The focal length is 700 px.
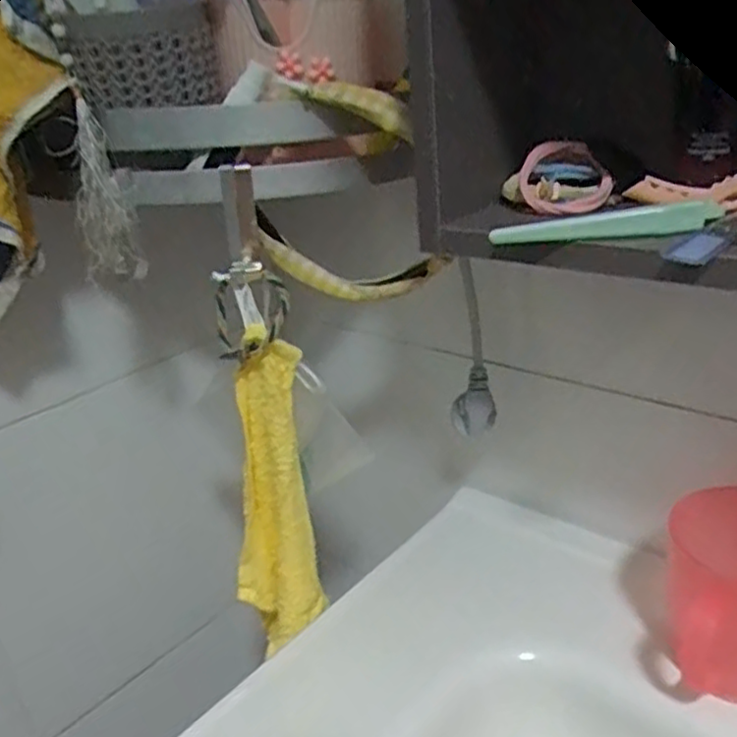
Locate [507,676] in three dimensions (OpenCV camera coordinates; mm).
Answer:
(89, 198, 450)

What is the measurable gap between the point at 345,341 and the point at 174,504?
24.2cm

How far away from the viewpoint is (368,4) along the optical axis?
46.9cm

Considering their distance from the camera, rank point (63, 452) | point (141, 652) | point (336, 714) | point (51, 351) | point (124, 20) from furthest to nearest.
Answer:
point (141, 652)
point (63, 452)
point (51, 351)
point (336, 714)
point (124, 20)

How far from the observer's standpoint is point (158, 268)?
0.474 metres

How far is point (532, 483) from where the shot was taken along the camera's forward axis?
598 mm

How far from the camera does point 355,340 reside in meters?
0.653

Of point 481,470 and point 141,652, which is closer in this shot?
point 481,470

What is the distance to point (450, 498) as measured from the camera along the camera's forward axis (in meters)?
0.624

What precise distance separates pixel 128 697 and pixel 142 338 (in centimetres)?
37.0

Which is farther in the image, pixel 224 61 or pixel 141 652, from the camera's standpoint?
pixel 141 652

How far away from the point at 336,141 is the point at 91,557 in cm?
45.7

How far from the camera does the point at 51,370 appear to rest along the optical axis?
0.532 meters

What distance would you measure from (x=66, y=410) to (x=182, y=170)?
0.243 meters

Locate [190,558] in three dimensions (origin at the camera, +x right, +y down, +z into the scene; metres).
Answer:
(-0.186, 0.198, 0.732)

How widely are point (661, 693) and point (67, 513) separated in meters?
0.500

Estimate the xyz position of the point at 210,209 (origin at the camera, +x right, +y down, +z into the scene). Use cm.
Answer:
(-10.2, -10.3, 45.4)

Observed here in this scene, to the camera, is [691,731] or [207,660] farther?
[207,660]

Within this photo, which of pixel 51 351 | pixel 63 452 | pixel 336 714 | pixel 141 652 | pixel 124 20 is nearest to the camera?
pixel 124 20

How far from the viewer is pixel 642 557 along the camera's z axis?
52.8cm

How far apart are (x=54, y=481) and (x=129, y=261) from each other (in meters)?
0.262

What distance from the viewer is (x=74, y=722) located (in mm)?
652

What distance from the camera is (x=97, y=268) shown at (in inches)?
17.76
